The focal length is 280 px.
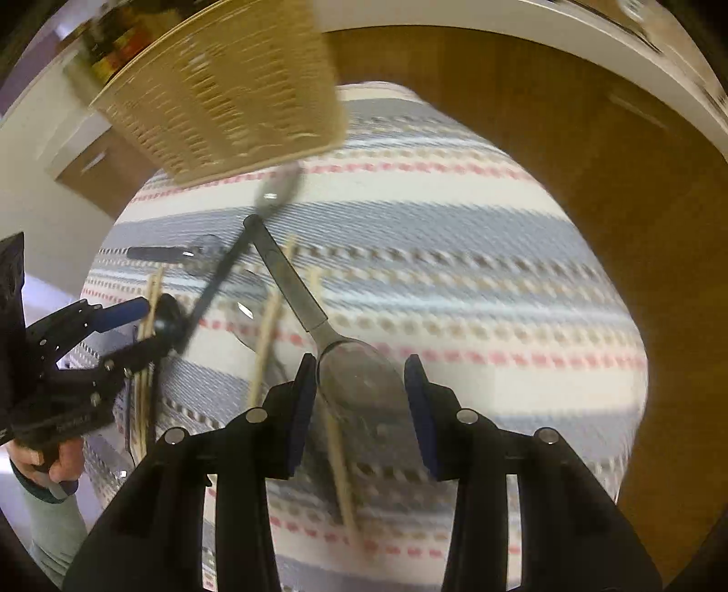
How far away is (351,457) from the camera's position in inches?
5.47

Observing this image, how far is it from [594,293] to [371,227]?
15.4 centimetres

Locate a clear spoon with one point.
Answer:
[360,378]

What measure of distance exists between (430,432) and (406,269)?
0.341 feet

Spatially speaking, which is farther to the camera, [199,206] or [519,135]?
[519,135]

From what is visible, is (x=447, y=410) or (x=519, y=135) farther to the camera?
(x=519, y=135)

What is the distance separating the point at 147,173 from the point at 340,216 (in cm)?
54.2

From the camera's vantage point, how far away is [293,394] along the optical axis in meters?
0.096

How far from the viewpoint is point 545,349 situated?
134 millimetres

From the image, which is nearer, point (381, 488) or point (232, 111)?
point (381, 488)

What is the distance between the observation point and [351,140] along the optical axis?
0.659 feet

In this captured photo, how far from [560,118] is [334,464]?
0.467 metres

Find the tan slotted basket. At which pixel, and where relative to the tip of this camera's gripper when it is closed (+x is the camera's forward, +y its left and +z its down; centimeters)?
(219, 91), offset (0.2, 9.7, -17.3)

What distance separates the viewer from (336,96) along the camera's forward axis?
0.577 ft

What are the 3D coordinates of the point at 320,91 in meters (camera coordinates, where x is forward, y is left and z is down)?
(0.149, 0.028, -0.137)

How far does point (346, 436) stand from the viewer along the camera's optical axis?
0.469ft

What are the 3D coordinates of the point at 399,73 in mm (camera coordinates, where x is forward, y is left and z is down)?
(255, -45, -267)

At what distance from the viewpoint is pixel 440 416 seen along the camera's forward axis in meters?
0.081

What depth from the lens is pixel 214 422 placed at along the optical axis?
0.523 ft
